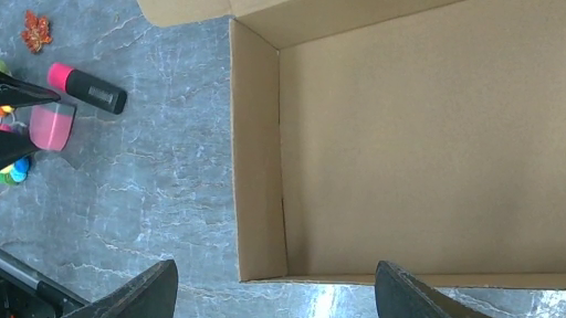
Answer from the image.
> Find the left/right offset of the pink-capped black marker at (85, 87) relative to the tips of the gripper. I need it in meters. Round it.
Left 0.19 m
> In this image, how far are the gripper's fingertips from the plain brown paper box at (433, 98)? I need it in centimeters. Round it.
Roughly 20 cm
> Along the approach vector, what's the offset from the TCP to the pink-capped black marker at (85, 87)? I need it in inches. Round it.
Roughly 11 in
